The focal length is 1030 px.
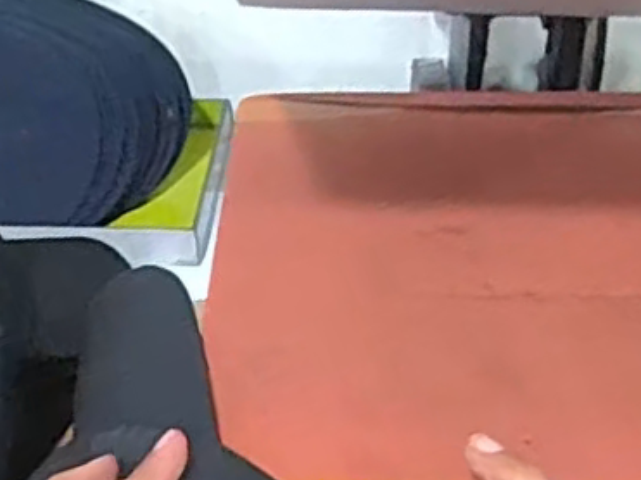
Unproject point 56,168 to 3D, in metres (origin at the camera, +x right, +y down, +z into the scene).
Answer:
(-0.203, -0.055, 0.780)

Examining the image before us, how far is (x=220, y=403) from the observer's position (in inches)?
16.53

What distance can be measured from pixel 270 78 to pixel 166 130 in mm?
131

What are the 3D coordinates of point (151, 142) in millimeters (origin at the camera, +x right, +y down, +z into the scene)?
(-133, -77, 802)

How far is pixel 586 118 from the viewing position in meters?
0.645

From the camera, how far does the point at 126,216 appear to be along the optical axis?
2.696 ft

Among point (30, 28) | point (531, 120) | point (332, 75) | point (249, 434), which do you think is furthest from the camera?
point (332, 75)

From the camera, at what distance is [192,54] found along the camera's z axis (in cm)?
88.5

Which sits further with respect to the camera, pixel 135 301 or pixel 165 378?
pixel 135 301

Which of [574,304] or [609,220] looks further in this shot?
[609,220]

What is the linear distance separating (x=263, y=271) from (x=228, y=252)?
26 mm

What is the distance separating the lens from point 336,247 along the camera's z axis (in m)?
0.519

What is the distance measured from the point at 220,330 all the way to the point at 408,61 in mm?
478

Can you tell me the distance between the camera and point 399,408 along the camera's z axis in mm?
427

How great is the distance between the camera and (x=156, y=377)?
450 millimetres

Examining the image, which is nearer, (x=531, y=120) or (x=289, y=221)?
(x=289, y=221)

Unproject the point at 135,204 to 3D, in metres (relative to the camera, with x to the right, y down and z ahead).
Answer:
(-0.147, -0.028, 0.811)

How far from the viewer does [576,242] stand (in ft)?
1.714

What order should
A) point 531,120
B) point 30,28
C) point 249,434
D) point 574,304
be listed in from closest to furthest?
point 249,434 < point 574,304 < point 531,120 < point 30,28

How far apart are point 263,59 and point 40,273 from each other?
0.947ft

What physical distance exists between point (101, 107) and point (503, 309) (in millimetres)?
411

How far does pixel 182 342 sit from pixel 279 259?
7.4cm

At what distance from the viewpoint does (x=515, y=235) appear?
528 mm
